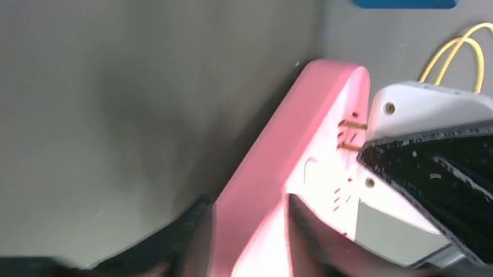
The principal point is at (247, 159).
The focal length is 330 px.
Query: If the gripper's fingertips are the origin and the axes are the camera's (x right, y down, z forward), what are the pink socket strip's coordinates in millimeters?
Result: (22, -20, 10)
